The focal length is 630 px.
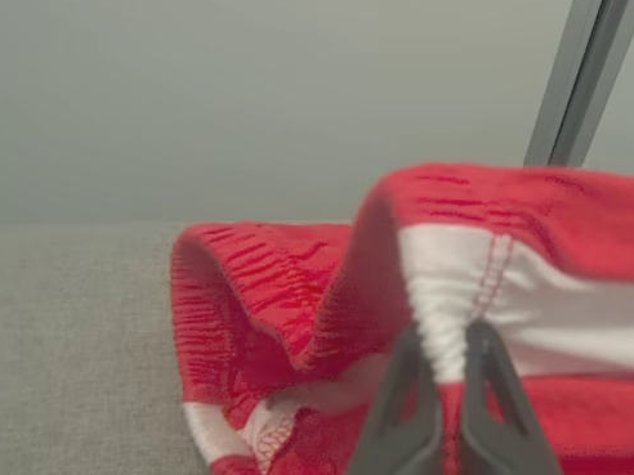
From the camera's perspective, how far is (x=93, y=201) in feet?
1.83

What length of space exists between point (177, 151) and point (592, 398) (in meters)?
0.47

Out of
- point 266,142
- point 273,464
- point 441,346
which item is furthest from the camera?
point 266,142

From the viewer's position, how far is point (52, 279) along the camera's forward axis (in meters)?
0.25

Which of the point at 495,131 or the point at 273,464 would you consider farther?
the point at 495,131

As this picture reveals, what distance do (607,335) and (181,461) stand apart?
4.81 inches

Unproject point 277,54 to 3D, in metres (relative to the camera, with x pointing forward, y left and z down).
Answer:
(0.508, 0.026, -0.136)

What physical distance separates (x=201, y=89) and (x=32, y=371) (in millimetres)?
344

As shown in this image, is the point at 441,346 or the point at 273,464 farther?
the point at 273,464

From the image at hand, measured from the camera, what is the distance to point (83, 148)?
533 millimetres

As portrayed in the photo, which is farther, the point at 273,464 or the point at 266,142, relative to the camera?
the point at 266,142

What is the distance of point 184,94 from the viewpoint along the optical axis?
51.8 centimetres

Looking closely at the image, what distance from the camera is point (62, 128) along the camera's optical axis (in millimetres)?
520

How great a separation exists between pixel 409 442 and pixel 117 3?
1.508ft

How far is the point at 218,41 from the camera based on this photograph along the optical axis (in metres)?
0.50

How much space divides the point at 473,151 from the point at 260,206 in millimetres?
199

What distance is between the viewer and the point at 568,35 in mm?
531

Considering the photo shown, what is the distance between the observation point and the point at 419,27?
511 millimetres

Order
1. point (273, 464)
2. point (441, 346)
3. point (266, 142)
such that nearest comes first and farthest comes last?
1. point (441, 346)
2. point (273, 464)
3. point (266, 142)

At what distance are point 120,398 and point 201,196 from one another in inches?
15.05

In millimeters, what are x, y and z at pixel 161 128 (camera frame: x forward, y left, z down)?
(532, 114, -82)

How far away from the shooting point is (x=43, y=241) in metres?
0.27

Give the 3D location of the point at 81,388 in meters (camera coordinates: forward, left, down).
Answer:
(0.202, 0.068, 0.045)
